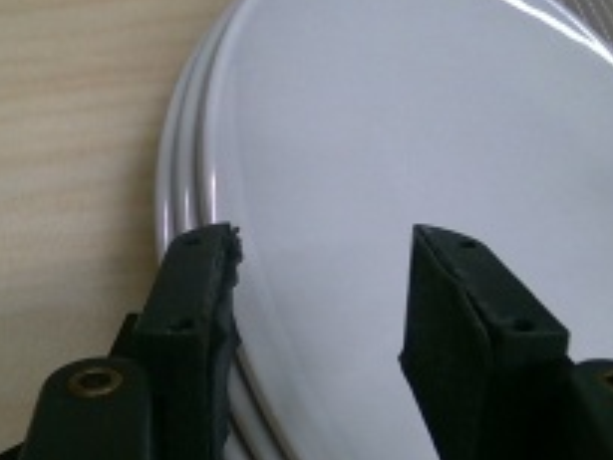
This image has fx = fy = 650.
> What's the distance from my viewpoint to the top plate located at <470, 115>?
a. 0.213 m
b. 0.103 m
a
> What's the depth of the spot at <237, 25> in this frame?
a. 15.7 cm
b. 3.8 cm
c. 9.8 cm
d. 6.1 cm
a
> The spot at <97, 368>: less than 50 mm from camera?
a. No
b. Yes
a
